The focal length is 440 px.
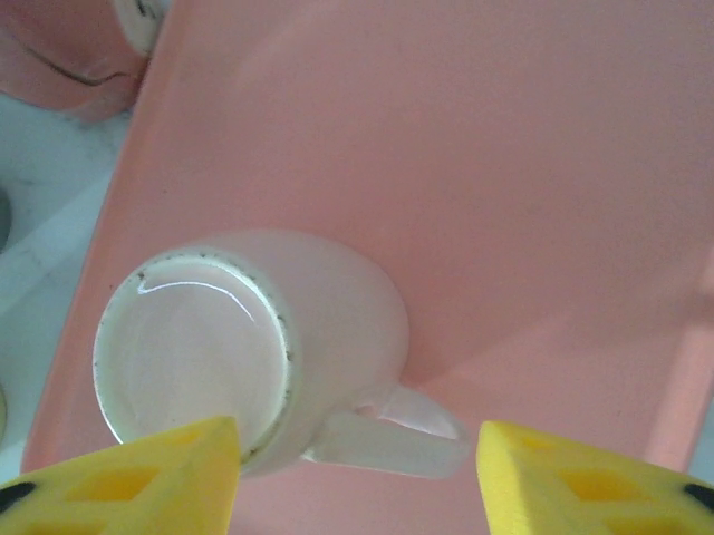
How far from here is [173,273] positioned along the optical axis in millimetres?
100

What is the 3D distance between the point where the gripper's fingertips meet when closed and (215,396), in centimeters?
3.3

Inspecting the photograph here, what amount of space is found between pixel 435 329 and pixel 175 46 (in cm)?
18.9

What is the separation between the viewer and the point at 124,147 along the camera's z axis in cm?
21.5

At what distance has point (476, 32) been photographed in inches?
7.57

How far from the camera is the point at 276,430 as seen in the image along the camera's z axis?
90mm

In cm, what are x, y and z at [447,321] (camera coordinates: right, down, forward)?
(3.9, 2.1, 18.6)

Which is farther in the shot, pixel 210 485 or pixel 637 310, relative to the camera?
pixel 637 310

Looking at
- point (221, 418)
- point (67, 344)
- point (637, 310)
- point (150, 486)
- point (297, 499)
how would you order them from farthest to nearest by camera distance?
point (67, 344) > point (297, 499) > point (637, 310) > point (221, 418) > point (150, 486)

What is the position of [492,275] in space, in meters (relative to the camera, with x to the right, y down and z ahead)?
(0.057, 0.002, 0.184)

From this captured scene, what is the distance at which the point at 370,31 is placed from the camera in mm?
203

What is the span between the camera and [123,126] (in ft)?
0.758

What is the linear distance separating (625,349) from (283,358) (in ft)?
0.474

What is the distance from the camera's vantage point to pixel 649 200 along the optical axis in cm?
17.3

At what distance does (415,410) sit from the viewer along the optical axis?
0.568ft

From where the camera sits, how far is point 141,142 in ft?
0.719

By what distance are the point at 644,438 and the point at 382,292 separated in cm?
11.5

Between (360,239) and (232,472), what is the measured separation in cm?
12.5

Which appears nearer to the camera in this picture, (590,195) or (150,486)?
(150,486)

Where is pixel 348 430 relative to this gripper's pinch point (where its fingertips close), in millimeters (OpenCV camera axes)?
(-3, 3, 13)

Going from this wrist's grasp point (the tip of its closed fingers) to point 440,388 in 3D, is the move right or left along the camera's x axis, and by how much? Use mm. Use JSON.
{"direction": "right", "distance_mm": 35}

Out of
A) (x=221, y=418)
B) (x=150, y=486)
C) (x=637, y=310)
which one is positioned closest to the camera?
(x=150, y=486)

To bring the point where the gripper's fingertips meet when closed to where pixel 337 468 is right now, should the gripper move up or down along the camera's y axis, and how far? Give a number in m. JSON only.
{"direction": "down", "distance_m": 0.051}

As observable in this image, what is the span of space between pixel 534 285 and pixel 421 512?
0.106 meters

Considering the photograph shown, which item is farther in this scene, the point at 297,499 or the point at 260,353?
the point at 297,499

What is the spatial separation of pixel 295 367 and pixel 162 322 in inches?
1.36

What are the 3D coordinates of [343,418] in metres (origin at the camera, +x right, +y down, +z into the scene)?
(-0.003, 0.036, 0.107)
